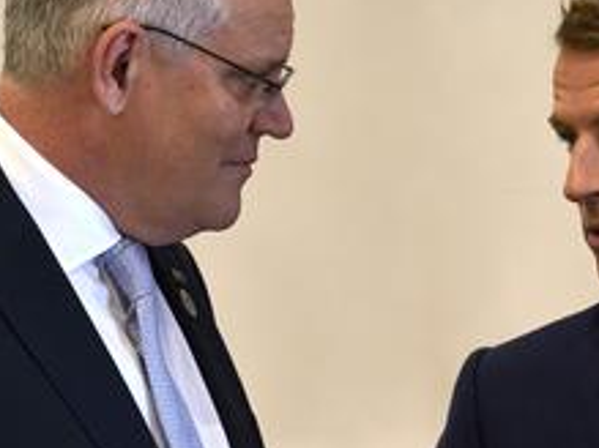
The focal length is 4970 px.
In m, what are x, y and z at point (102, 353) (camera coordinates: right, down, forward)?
(-0.17, 0.11, 4.20)

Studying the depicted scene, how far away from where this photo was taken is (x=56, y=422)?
407cm

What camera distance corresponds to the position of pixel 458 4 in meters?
11.9

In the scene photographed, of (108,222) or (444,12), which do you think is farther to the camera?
(444,12)

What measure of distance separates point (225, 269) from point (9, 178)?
796 centimetres

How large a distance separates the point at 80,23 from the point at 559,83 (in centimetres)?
86

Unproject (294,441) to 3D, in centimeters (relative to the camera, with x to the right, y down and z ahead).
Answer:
(-1, 53, 1217)

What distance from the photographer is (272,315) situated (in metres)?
12.2

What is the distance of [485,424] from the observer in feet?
16.4

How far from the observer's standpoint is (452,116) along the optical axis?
11.9m

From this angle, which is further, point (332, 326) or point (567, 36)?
point (332, 326)

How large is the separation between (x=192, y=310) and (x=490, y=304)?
23.3ft

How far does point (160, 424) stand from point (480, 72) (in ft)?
24.7

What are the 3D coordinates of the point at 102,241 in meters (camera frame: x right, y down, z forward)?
(-0.17, 0.02, 4.34)

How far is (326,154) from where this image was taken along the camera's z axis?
39.7 feet

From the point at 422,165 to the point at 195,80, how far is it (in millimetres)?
7635

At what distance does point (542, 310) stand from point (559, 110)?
22.2 ft

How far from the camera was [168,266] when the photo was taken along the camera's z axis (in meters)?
4.74

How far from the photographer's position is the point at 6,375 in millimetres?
4050

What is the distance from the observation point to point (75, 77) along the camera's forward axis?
4284 millimetres
